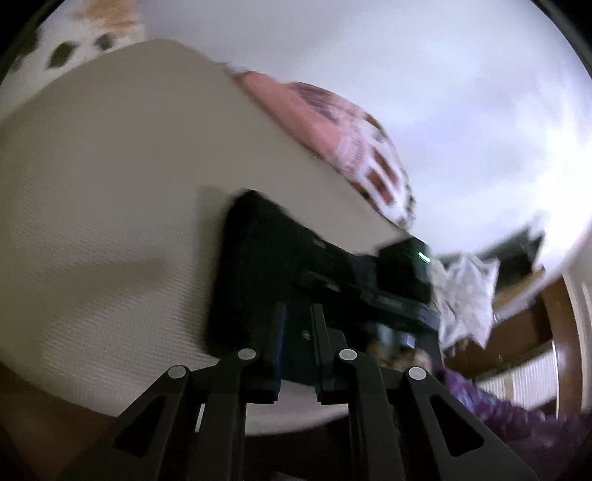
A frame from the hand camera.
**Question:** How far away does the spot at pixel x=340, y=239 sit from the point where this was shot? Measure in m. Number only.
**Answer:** 0.41

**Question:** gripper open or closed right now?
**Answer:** open

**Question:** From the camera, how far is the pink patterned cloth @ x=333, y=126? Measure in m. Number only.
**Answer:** 0.46

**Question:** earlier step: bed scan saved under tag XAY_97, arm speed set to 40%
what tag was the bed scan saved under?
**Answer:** XAY_97

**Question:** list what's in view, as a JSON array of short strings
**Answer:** ["black gripper fingers", "beige-grey cover", "black item", "pink and white patterned cloth", "white cloth", "purple fabric", "white wall", "brown wooden furniture"]

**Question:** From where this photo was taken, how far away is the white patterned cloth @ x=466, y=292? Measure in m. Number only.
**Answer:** 1.07

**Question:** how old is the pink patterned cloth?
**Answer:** Can't tell its age from a photo.

